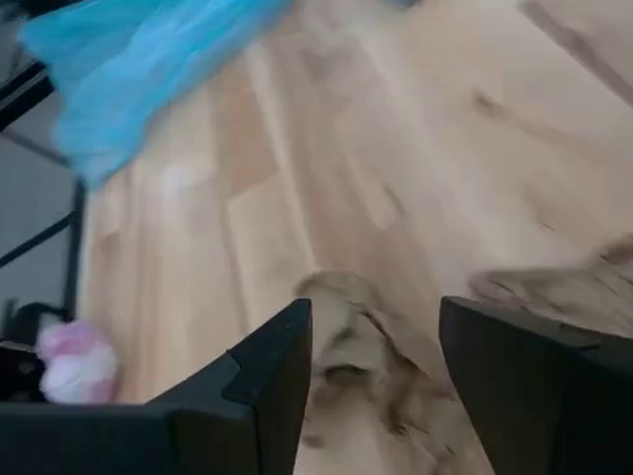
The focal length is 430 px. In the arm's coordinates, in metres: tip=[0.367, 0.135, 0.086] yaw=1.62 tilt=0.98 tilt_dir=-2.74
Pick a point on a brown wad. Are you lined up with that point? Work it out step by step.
Brown wad: pixel (354, 350)
Going straight down, the gripper lands at: (462, 382)
Offset right in the picture ≈ -0.036 m
Offset up in the picture ≈ 0.011 m
Picture right, in the arm's axes = (cos(yaw), sin(yaw)) = (cos(1.62), sin(1.62)) = (-0.049, 0.999)
Picture up, in the arm's axes = (-sin(yaw), cos(yaw)) = (-0.999, -0.049)
Move = offset right * picture right + offset up * picture up = -0.036 * (-0.049, 0.999) + 0.011 * (-0.999, -0.049) = (-0.009, -0.037) m
New position = tip + move = (0.367, 0.135) + (-0.009, -0.037) = (0.358, 0.098) m
Length of the move = sqrt((-0.009)^2 + (-0.037)^2) = 0.038 m
Lined up (within 0.02 m)? 0.038 >= 0.02, so no
